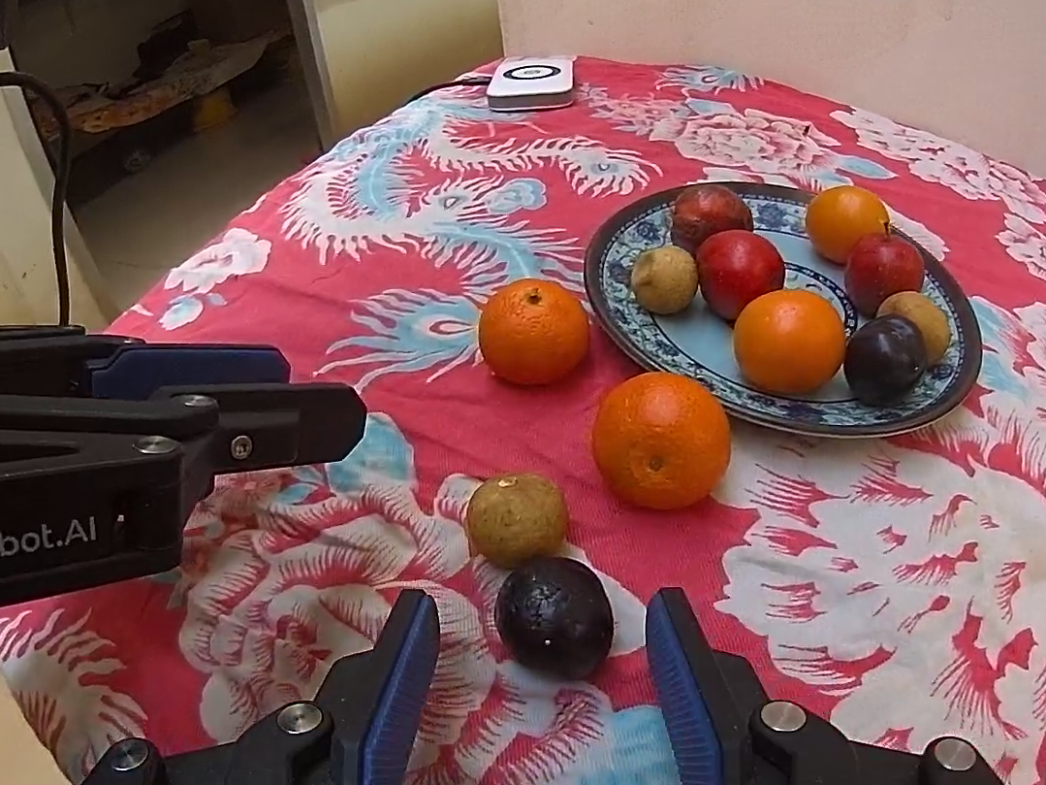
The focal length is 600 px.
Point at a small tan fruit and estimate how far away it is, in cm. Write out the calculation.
Position in the image: (514, 518)
Edges: (467, 532), (565, 507)
Size in pixels = sqrt((565 - 467)**2 + (532 - 507)**2) = 101 px
Physical size ~ 2.4 cm
Distance from the camera = focal length * physical size / size in pixels = 600 * 2.4 / 101 = 14.3 cm
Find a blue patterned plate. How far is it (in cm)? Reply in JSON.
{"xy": [691, 343], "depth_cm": 19.2}
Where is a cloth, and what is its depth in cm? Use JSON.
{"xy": [1041, 575], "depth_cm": 12.7}
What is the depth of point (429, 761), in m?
0.115
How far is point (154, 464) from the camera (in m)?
0.070
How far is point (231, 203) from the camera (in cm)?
164.0
